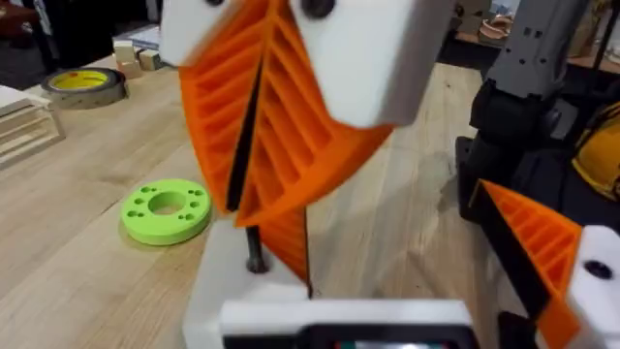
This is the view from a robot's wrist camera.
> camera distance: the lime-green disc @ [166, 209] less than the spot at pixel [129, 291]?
No
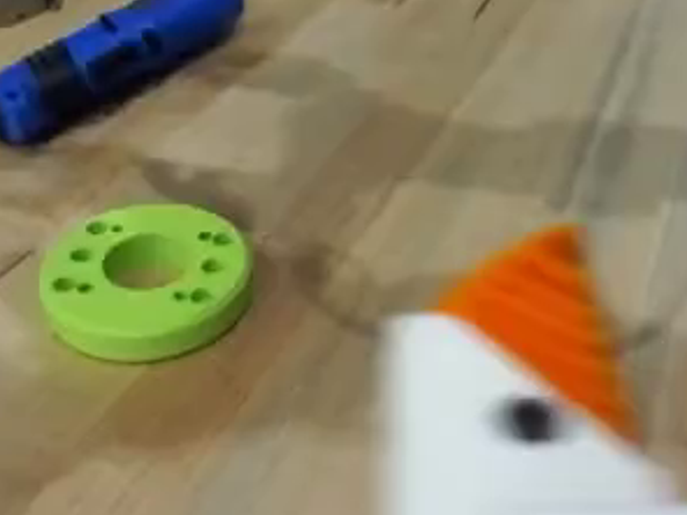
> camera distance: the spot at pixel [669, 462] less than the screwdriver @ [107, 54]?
Yes
